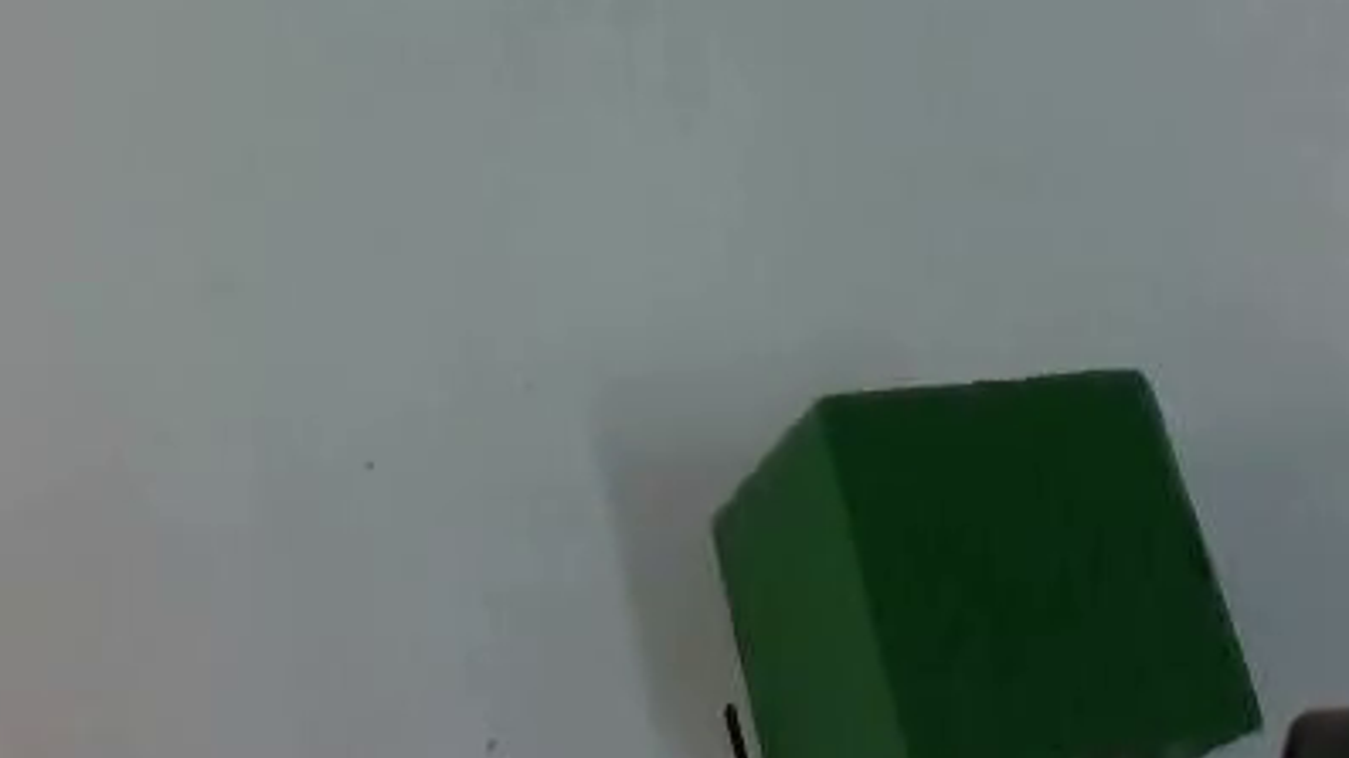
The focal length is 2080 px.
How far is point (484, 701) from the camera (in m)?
0.301
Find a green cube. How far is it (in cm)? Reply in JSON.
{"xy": [983, 599], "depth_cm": 26.7}
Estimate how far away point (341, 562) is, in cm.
30.6
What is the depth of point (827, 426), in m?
0.273
